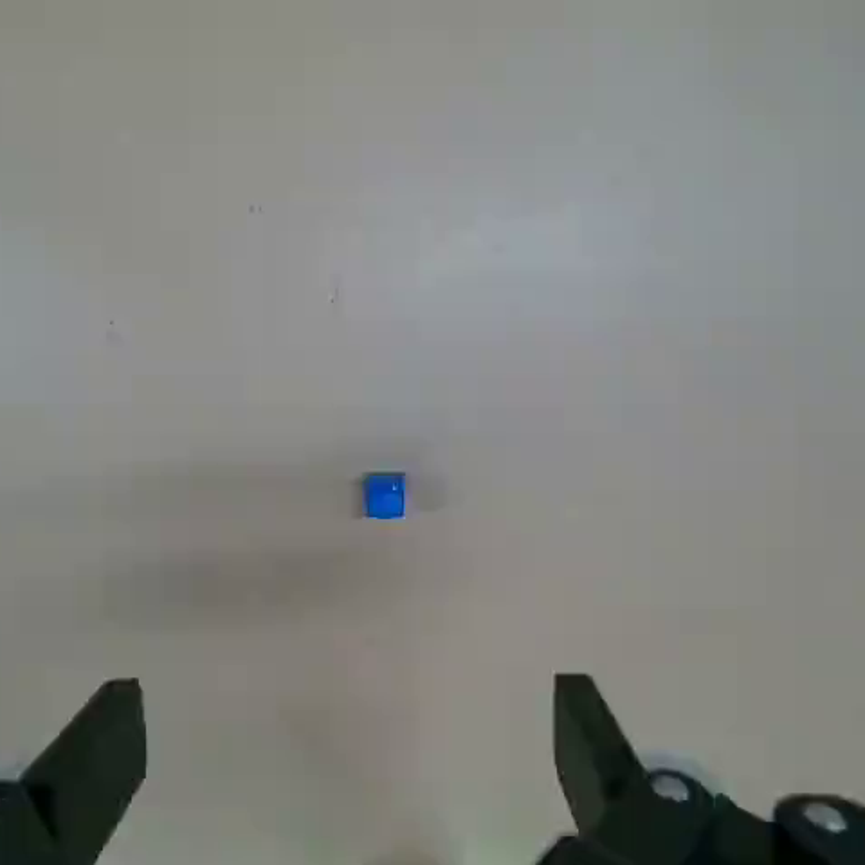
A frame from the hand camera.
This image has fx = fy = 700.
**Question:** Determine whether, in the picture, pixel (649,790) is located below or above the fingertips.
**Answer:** Below

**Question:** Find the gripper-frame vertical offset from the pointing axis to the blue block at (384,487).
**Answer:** 3.8 centimeters down

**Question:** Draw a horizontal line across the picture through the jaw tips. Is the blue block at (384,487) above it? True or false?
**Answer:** True

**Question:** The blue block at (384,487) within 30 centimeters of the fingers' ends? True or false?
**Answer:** False

